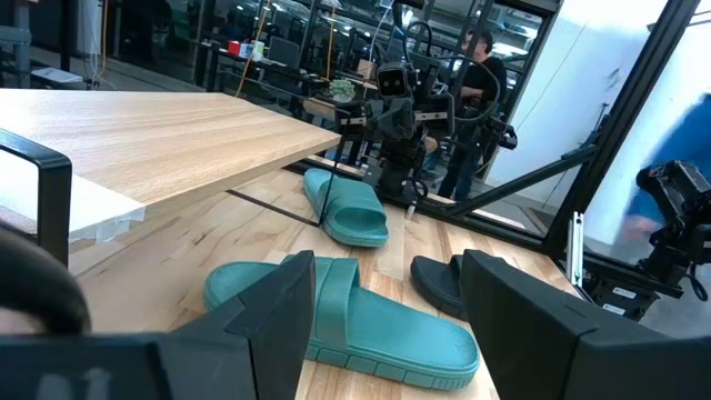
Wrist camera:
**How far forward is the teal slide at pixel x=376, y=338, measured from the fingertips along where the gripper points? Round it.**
17 cm

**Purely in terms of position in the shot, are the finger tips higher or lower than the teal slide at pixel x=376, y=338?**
higher

